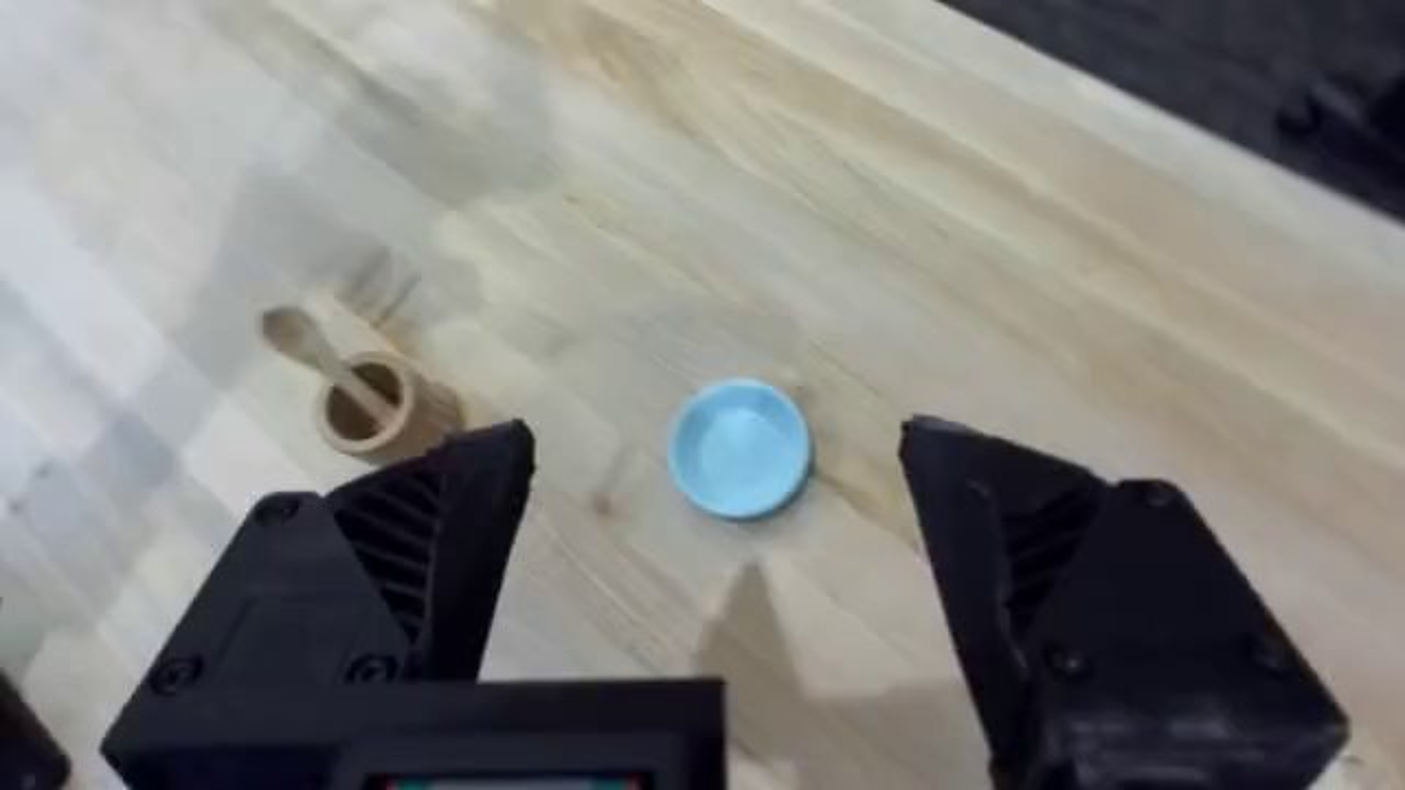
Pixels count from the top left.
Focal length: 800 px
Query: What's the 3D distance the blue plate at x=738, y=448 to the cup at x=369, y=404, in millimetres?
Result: 210
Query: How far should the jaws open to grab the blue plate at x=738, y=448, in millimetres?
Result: 81
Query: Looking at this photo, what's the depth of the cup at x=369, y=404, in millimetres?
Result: 454
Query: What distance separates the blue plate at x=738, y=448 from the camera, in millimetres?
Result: 453
